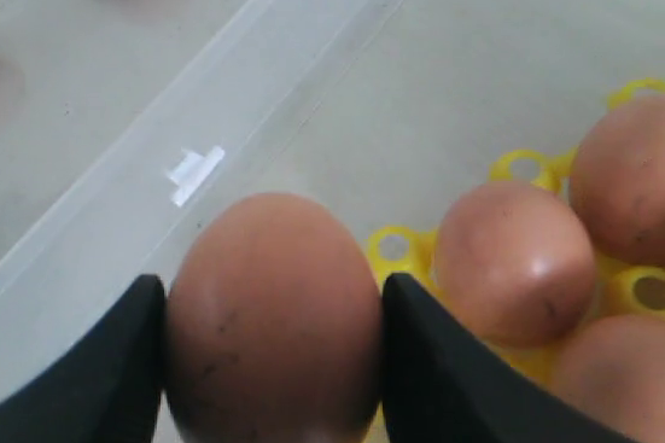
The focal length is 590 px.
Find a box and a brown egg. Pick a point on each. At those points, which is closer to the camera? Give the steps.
Box: pixel (50, 176), depth ≈ 30.4 cm
Brown egg: pixel (274, 321), depth ≈ 9.5 cm
Depths: 9.5 < 30.4
Closer: brown egg
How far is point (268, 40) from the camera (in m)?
0.260
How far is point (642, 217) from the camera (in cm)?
16.2
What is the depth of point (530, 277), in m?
0.153
